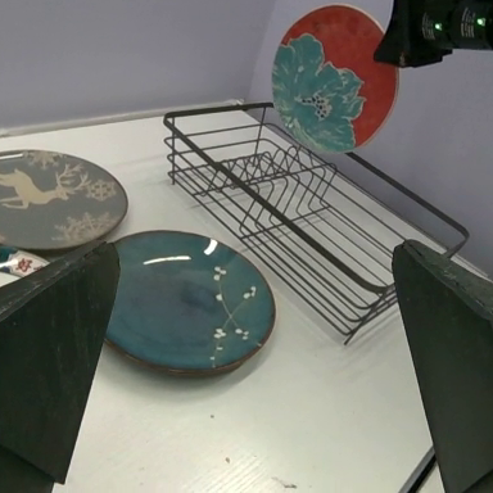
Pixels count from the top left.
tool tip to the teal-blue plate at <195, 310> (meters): 0.442
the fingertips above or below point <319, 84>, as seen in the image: below
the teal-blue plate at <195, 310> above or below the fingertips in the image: below
